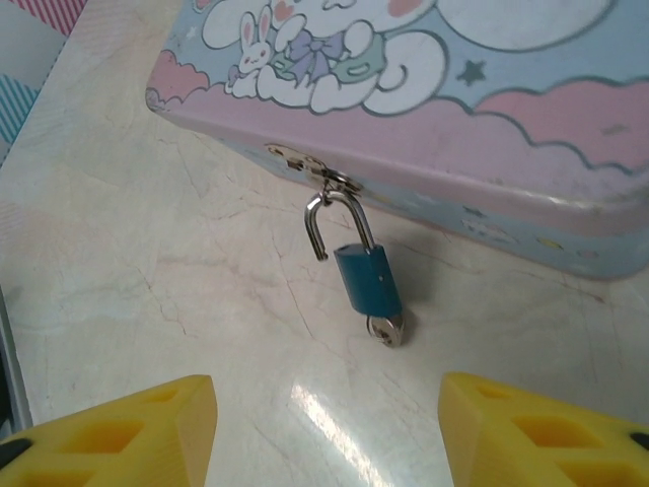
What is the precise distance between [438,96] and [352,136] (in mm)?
21

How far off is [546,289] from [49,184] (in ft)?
1.500

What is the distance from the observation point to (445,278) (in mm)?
147

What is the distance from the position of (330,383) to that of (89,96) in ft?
1.312

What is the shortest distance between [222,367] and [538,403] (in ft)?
0.519

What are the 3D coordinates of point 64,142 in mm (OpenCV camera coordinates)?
(-268, -107, 415)

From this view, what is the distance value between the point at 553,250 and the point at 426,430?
7.5 cm

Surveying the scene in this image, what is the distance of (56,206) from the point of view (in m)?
0.382

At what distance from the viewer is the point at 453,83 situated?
0.080 meters

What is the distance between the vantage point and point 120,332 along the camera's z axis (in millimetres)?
261

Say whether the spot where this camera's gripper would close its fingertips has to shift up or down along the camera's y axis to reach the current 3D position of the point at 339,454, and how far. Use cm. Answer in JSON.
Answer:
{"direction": "down", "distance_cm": 4.6}

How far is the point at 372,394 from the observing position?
15.2 centimetres

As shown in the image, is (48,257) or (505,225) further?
(48,257)

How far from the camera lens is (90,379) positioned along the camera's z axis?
0.874ft

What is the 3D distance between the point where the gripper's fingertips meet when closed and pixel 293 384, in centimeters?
8.5

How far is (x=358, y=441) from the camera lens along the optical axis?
150 millimetres

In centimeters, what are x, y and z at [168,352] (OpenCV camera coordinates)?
(-8.6, 6.2, 22.7)

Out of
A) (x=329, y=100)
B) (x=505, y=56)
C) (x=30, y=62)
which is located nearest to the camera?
(x=505, y=56)

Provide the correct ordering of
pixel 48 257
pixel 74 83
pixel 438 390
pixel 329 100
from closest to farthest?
pixel 329 100, pixel 438 390, pixel 48 257, pixel 74 83

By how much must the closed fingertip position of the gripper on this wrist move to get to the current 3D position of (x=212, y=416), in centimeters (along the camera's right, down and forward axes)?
(-2.7, 0.6, 0.1)

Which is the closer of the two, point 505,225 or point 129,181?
point 505,225

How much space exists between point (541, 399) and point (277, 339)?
12.7 cm

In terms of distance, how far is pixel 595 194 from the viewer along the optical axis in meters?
0.061

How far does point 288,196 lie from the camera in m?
0.204

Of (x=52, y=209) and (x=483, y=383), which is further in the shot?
(x=52, y=209)

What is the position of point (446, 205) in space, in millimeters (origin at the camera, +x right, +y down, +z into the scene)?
(34, -11, 106)

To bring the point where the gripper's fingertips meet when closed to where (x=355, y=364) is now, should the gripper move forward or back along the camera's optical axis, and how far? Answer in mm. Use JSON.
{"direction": "forward", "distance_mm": 66}
